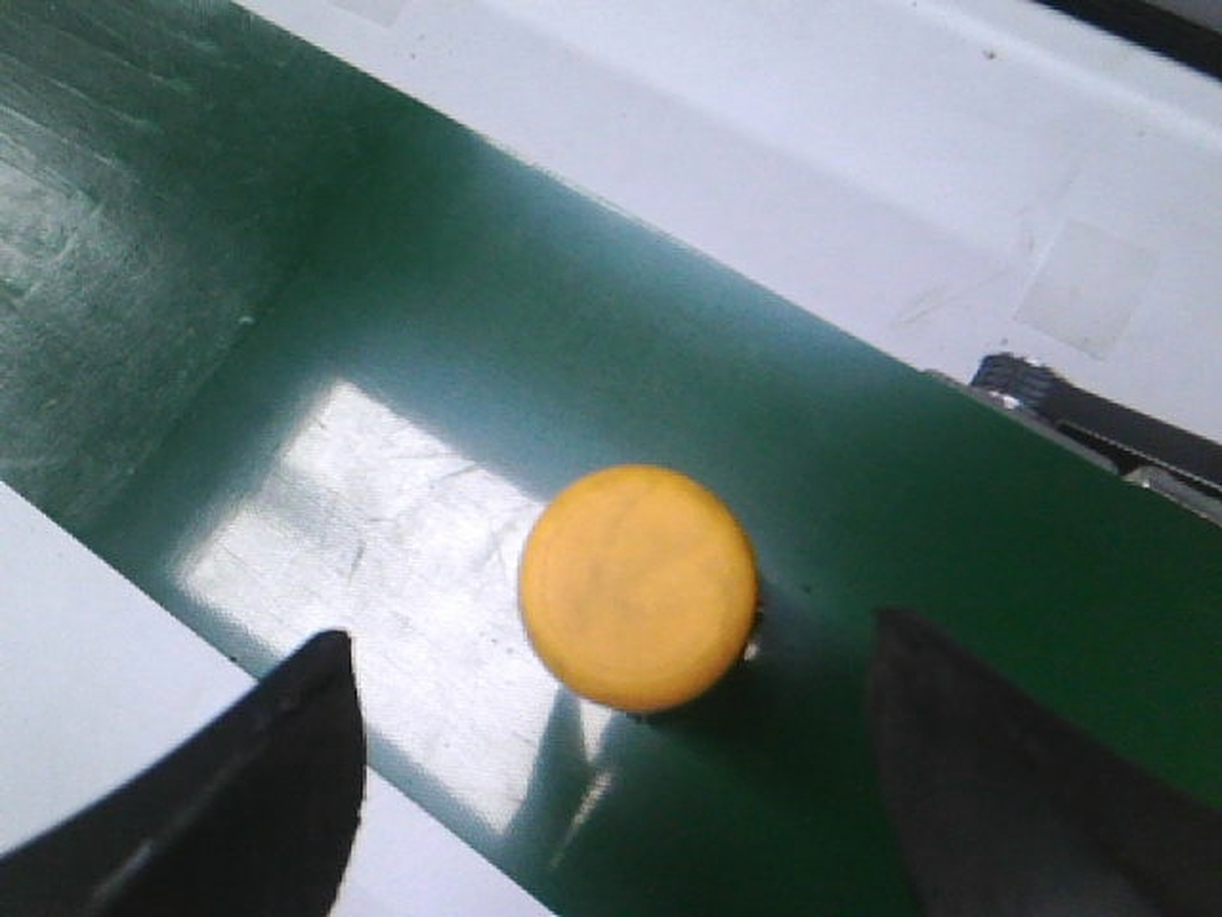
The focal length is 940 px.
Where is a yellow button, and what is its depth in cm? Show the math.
Position in the image: (638, 587)
Edges: (553, 502), (723, 673)
Apparent size = √((723 - 553)² + (673 - 502)²) = 241 px
Actual size ≈ 3.9 cm
Depth = focal length × actual size / apparent size = 940 × 3.9 / 241 = 15.2 cm
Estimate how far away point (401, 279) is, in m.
0.247
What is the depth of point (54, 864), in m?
0.069
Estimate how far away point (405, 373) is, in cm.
24.0
